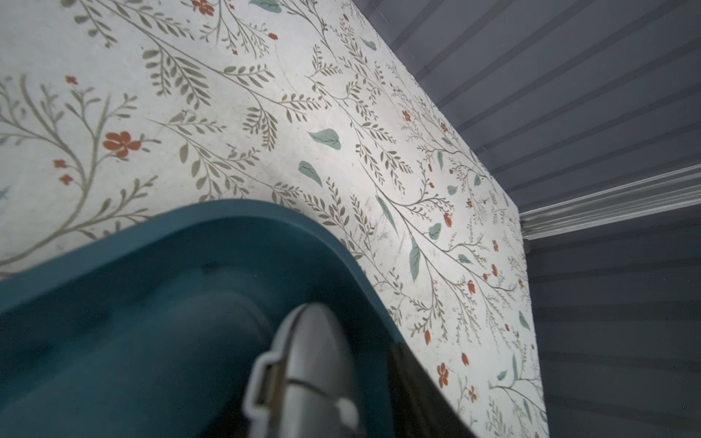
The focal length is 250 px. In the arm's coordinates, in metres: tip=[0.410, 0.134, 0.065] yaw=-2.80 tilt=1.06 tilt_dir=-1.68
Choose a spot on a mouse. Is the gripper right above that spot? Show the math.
Mouse: at (303, 372)
Going straight down, the gripper lands at: (280, 349)
Offset right in the image ≈ -0.023 m (as if seen from straight overhead; perspective puts the point's pixel right of the landing spot)
Offset up in the image ≈ -0.004 m
Image right, in the arm's axes = (cos(yaw), sin(yaw)) = (cos(-2.80), sin(-2.80)) = (-0.942, -0.335)
Image up, in the arm's axes = (-sin(yaw), cos(yaw)) = (0.335, -0.942)
Move = offset right × image right + offset up × image up = -0.023 × (-0.942, -0.335) + (-0.004) × (0.335, -0.942) = (0.020, 0.011) m
Target = tip + move = (0.410, 0.134) + (0.020, 0.011) = (0.430, 0.145) m
Distance to move = √(0.020² + 0.011²) = 0.023 m
Lined up (within 0.02 m)? 0.023 ≥ 0.02, so no
